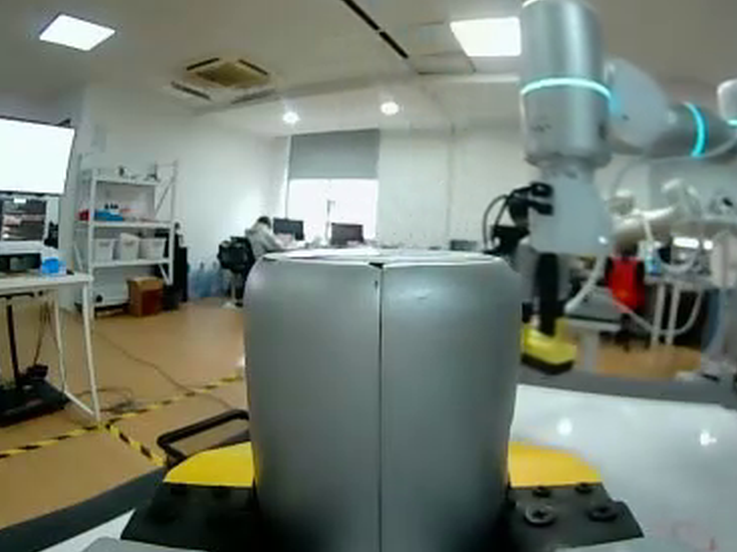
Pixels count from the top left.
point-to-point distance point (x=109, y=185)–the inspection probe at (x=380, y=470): 5.168 m
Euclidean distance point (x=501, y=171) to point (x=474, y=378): 5.153 m
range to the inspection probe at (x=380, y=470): 0.065 m
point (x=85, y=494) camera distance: 1.184 m
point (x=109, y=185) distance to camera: 4.155 m
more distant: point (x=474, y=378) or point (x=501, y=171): point (x=501, y=171)
